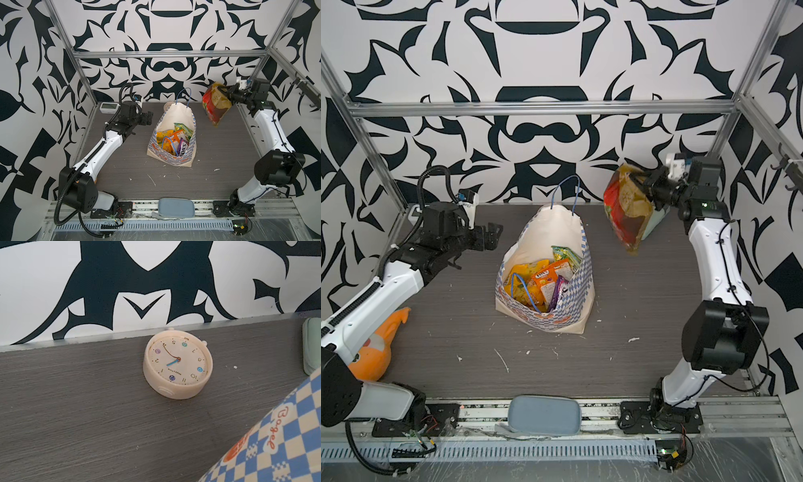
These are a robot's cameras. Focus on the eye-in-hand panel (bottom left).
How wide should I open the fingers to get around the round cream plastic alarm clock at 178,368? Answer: 12 cm
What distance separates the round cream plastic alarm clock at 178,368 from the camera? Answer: 43 cm
